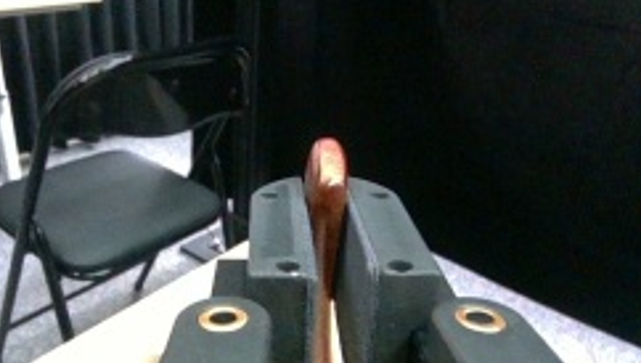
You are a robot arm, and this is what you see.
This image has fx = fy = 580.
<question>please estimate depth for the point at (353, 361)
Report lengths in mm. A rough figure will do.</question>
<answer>86</answer>
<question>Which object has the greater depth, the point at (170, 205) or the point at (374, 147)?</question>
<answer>point at (374, 147)</answer>
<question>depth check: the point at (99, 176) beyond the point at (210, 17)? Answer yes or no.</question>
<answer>No</answer>
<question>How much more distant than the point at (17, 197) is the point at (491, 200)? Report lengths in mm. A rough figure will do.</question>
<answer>345</answer>
